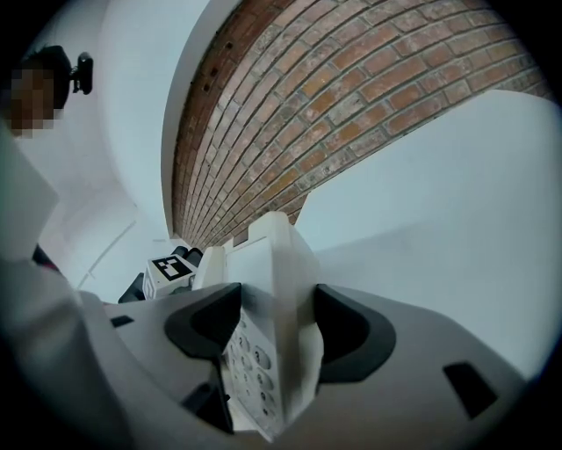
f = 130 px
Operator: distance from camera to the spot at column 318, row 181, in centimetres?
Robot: 49 cm
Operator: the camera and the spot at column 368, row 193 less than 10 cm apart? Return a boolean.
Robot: false
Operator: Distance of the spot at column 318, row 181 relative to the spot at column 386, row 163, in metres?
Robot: 0.25 m
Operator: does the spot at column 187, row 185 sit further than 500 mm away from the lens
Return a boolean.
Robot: true
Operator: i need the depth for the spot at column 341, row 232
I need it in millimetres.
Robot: 248 mm
